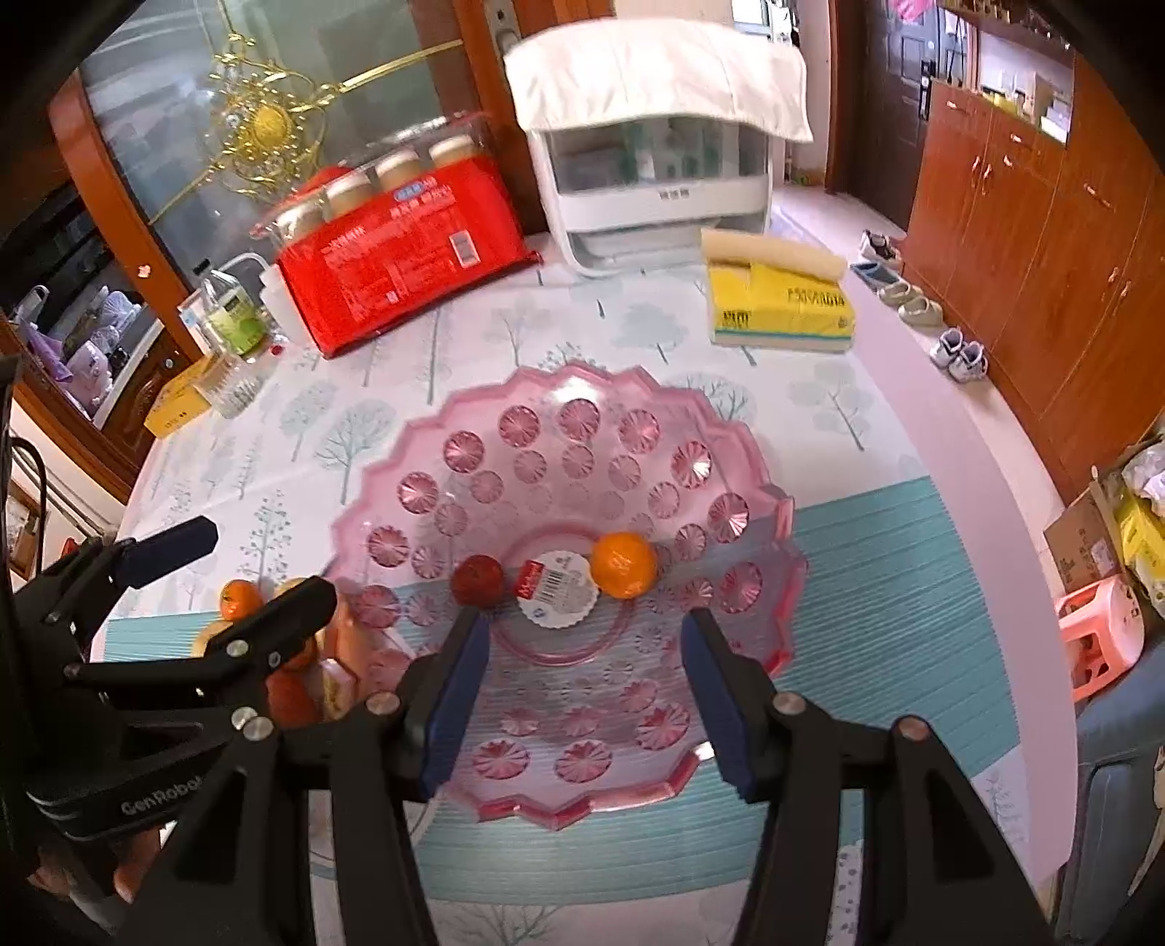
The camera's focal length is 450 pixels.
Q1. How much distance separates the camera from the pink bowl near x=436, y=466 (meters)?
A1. 0.298 meters

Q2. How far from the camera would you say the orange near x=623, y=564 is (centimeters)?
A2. 25.0 centimeters

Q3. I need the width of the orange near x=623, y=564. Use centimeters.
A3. 4.0 centimeters

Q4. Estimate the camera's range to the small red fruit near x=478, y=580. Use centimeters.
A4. 26.8 centimeters

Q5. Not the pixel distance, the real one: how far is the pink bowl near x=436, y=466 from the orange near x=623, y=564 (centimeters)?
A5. 14.7 centimeters

